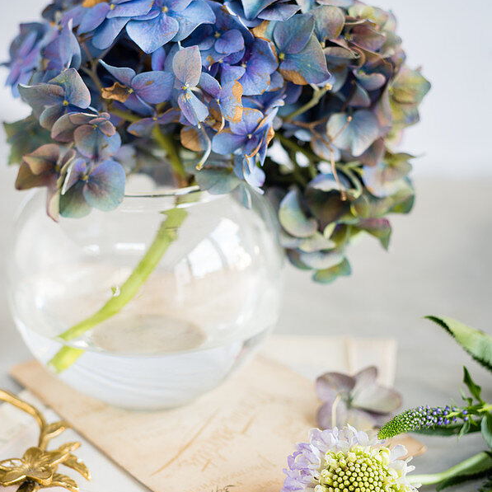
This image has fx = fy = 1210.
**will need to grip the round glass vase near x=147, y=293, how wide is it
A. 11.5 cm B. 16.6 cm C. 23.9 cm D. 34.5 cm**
A

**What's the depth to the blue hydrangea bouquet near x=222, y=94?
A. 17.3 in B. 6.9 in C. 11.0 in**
A

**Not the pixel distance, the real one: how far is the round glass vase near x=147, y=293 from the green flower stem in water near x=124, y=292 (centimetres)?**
1.0 cm

